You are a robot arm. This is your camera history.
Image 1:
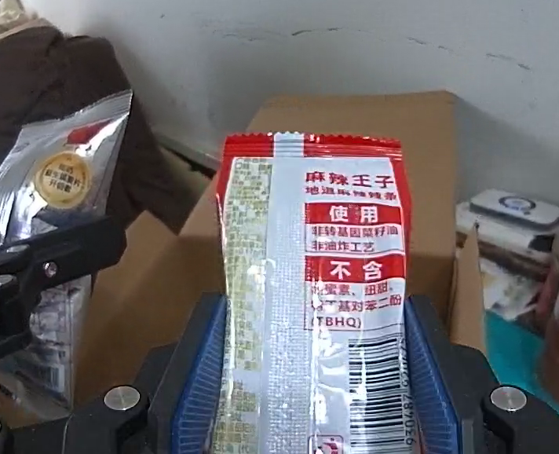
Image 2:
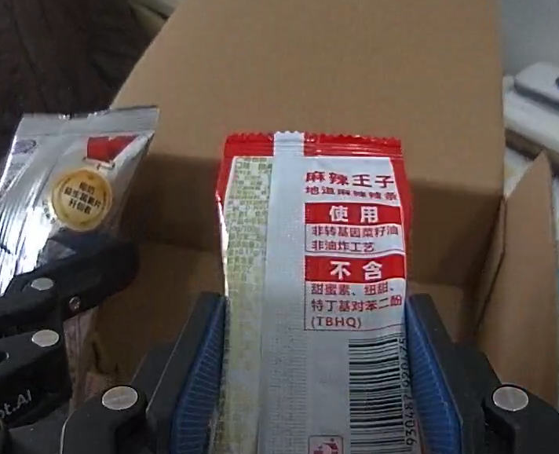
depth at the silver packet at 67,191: 6.0in
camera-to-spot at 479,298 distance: 9.4in
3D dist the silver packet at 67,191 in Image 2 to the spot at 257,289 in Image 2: 3.0in
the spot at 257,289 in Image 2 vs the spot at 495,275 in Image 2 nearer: The spot at 257,289 in Image 2
